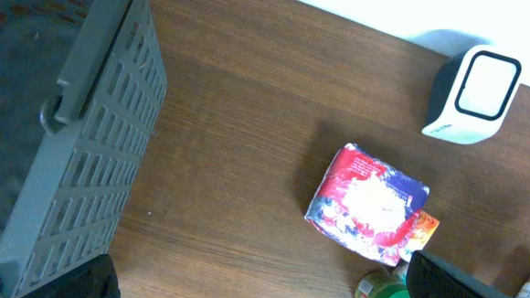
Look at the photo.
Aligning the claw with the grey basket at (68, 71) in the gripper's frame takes 11.8cm left and 4.5cm up.
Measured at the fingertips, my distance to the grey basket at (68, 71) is 17.0cm.
